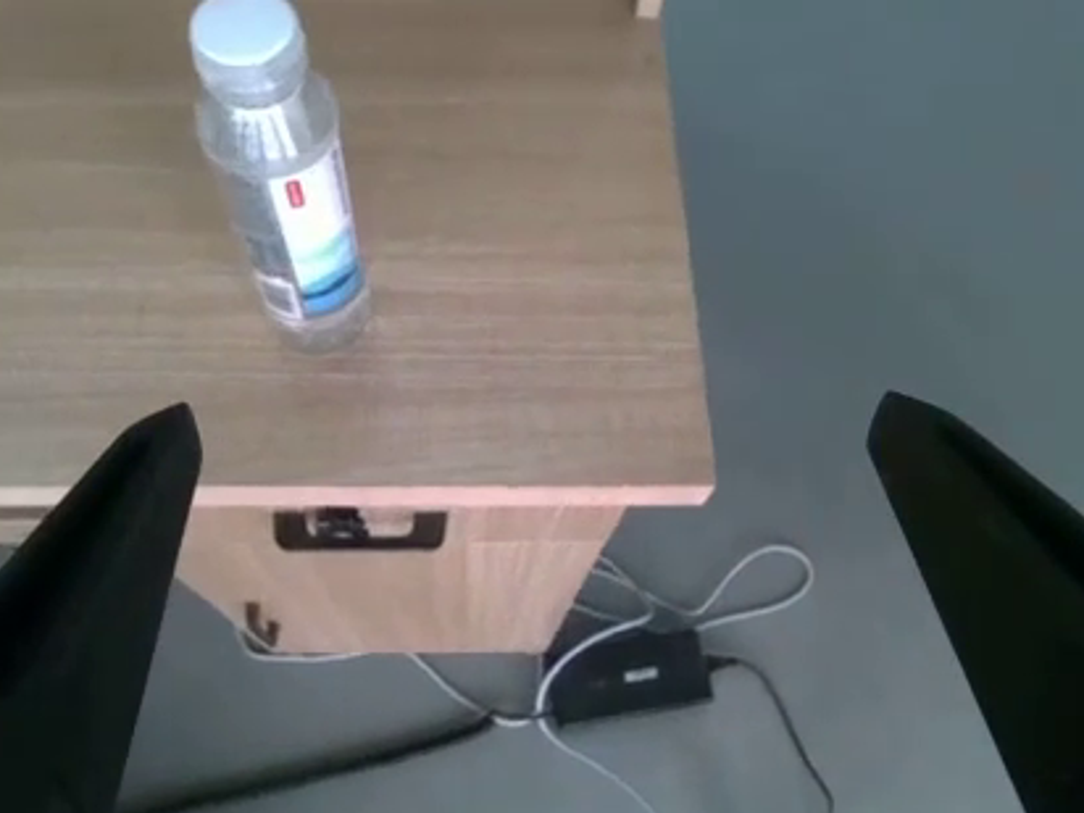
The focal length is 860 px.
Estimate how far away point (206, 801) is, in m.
1.121
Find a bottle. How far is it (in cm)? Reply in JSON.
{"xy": [269, 140], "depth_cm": 33.7}
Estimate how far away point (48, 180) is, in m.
0.495
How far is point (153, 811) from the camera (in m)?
1.114
